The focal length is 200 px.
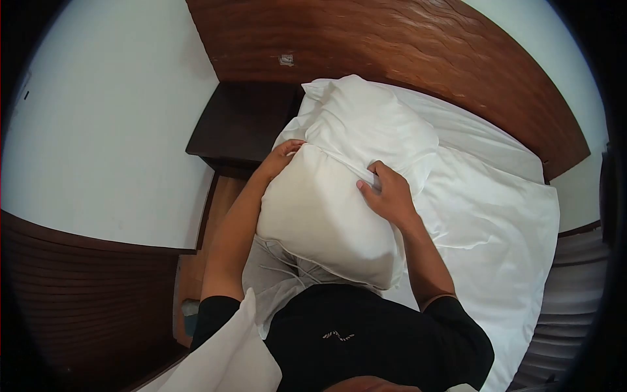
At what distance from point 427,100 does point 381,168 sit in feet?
2.063

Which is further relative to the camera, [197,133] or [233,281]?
[197,133]

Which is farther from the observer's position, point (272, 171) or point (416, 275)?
point (272, 171)

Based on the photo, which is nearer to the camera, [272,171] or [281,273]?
[272,171]

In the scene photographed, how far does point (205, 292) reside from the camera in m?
0.307

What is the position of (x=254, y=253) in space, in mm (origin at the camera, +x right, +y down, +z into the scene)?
(-169, 178, 601)

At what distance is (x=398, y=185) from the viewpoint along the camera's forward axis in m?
0.354

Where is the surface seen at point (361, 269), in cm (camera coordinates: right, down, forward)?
(11.3, 15.4, 40.1)

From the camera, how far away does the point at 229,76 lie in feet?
3.147

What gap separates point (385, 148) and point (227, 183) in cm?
118.7

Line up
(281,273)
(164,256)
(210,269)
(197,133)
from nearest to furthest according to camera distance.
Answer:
1. (210,269)
2. (281,273)
3. (197,133)
4. (164,256)

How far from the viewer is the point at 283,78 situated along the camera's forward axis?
931 millimetres

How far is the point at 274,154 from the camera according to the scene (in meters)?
0.478

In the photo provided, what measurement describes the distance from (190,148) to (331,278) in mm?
902

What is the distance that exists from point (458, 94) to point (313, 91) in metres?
0.761

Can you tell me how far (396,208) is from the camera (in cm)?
34.7

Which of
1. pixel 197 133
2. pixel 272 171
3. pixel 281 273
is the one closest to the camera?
pixel 272 171

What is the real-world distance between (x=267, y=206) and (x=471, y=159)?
2.550ft

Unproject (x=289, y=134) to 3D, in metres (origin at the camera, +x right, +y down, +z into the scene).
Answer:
(-0.068, -0.227, 0.703)

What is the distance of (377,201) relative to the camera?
364 millimetres

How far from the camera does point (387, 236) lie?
40.1cm

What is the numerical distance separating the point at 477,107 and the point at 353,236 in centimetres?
105.5

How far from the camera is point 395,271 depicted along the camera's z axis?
432 mm
